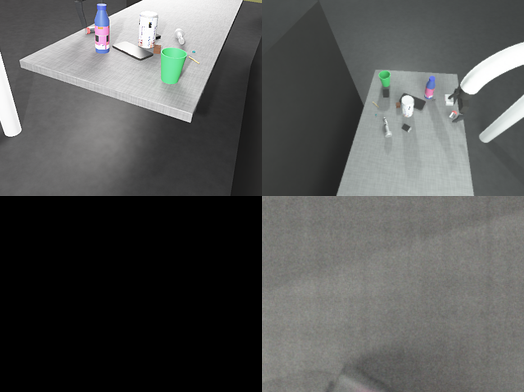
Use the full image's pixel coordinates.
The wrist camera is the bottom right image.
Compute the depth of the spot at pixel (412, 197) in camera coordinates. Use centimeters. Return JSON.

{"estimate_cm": 15}

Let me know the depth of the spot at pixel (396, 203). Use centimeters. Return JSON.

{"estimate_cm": 15}

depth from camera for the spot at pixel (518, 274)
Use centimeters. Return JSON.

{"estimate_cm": 15}

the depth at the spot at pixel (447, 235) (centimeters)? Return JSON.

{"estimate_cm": 15}

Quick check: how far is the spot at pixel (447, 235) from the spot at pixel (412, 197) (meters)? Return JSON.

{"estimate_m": 0.02}

